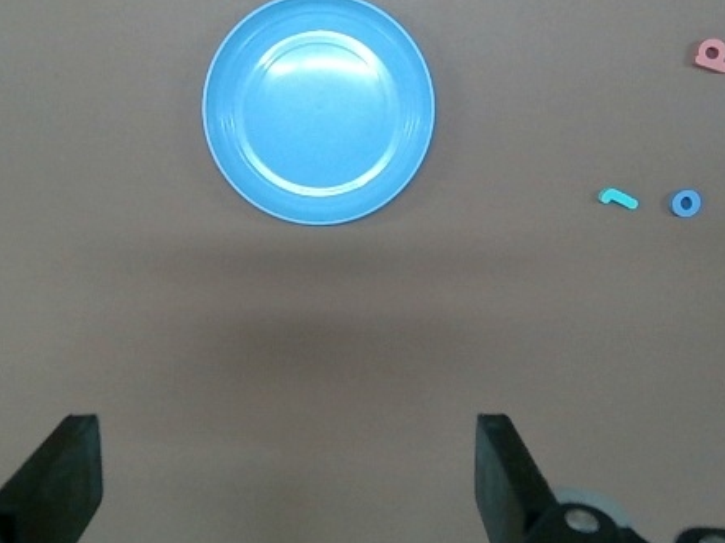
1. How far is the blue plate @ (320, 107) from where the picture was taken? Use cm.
56.0 cm
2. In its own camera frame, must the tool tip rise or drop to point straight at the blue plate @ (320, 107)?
up
